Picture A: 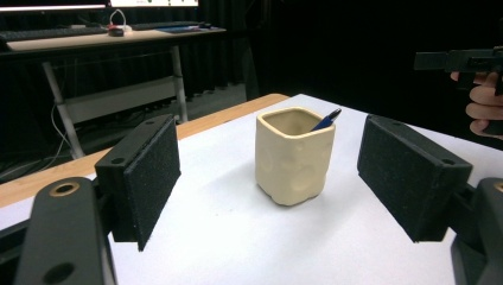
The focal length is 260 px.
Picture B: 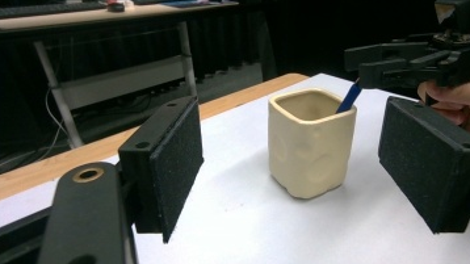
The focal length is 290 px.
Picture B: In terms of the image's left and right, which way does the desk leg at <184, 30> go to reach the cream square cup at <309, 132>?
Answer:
right
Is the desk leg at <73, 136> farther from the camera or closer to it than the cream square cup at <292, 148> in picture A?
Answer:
farther
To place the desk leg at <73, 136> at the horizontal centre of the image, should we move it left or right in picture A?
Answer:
right
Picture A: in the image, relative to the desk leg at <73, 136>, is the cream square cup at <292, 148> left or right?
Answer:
right
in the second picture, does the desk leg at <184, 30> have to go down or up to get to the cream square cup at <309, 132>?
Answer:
down
